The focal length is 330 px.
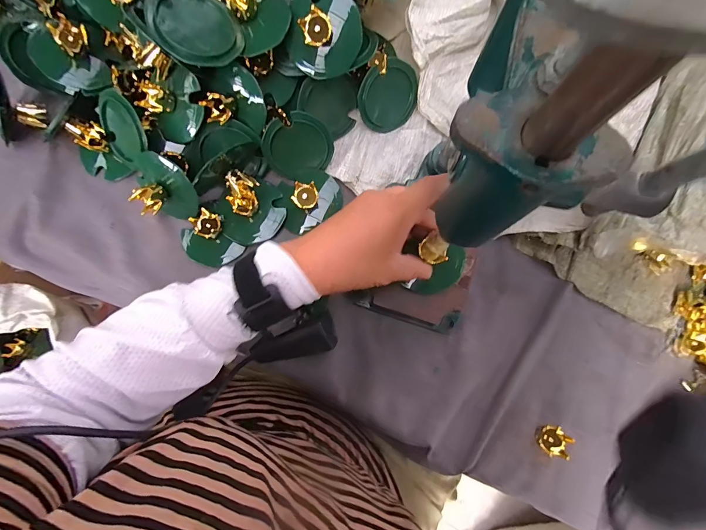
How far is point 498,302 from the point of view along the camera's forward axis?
0.37m

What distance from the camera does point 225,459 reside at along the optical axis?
22.1cm

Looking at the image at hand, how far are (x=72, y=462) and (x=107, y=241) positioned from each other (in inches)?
9.97

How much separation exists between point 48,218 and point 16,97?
15.8 centimetres

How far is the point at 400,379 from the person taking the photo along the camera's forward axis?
0.34m

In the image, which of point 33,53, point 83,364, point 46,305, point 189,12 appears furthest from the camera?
point 46,305

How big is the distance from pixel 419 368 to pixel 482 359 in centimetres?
6.9

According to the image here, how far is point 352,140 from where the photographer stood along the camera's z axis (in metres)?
0.40

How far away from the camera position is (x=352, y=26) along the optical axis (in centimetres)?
37.3

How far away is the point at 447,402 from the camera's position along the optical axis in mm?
337

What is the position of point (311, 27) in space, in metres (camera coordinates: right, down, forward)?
(-0.038, -0.221, 0.310)

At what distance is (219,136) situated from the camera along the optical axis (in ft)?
1.16

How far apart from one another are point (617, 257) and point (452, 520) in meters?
0.96

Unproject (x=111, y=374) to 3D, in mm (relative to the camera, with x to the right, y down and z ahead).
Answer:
(-164, 75, 226)

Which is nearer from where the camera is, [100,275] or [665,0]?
[665,0]

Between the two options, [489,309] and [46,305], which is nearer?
[489,309]

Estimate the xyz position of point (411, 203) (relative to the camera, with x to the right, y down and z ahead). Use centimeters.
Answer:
(4.5, -4.7, 25.5)

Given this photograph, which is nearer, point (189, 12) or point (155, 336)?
point (155, 336)

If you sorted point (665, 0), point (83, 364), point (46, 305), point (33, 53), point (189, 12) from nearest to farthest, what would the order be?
point (665, 0) → point (83, 364) → point (189, 12) → point (33, 53) → point (46, 305)

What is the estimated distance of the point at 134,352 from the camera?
0.23m

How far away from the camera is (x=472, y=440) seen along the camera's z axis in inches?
13.25

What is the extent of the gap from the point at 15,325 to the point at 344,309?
0.47m

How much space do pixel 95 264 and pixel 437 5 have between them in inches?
19.50
